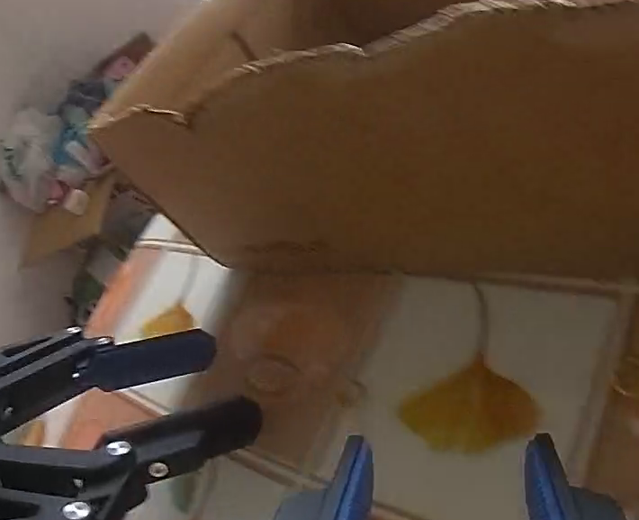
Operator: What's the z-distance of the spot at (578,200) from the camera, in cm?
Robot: 15.3 cm
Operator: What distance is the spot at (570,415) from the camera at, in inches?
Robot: 6.1 in
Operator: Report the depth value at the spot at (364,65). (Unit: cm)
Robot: 14.5 cm
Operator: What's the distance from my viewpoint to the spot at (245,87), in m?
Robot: 0.171 m
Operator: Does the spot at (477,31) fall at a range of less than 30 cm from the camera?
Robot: yes
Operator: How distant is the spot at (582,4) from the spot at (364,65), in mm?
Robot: 61 mm
